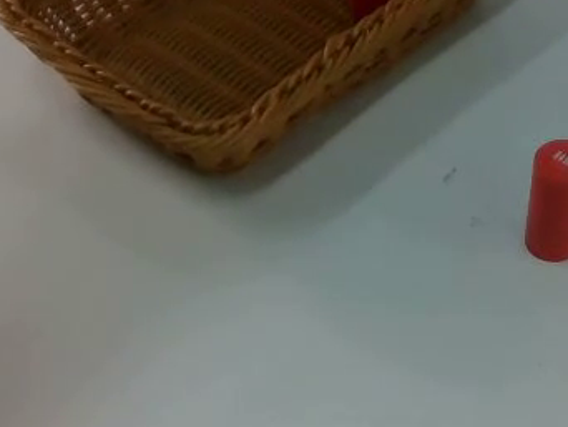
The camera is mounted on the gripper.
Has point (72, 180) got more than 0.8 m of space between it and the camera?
nope
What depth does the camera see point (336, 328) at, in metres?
0.491 m
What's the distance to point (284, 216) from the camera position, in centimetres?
54.6 cm
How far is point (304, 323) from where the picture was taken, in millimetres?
495 mm
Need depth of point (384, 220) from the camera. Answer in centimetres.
53.8 cm
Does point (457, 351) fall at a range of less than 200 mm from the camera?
nope
